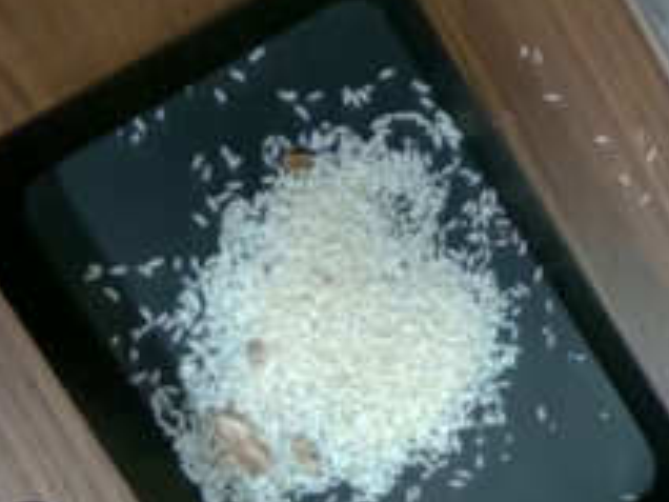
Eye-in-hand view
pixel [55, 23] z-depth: 44.3 centimeters.
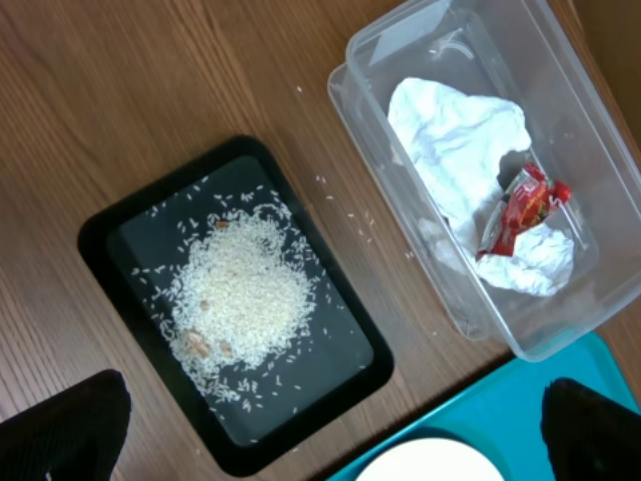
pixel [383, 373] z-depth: 44.3 centimeters.
